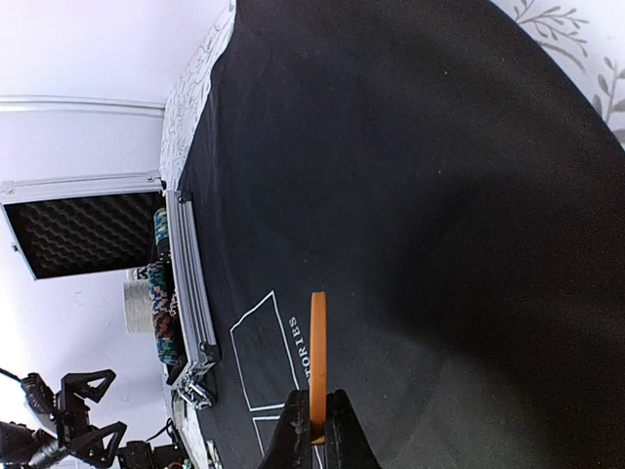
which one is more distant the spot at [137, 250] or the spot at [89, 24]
the spot at [137, 250]
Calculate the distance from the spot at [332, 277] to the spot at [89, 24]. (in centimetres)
roughly 45.5cm
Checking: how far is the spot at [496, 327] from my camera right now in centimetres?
roughly 8.3cm
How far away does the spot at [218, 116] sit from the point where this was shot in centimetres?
roughly 29.2cm
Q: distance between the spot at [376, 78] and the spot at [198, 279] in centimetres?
roughly 27.6cm
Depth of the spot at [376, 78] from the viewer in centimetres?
roughly 12.0cm
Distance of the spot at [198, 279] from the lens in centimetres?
roughly 32.9cm
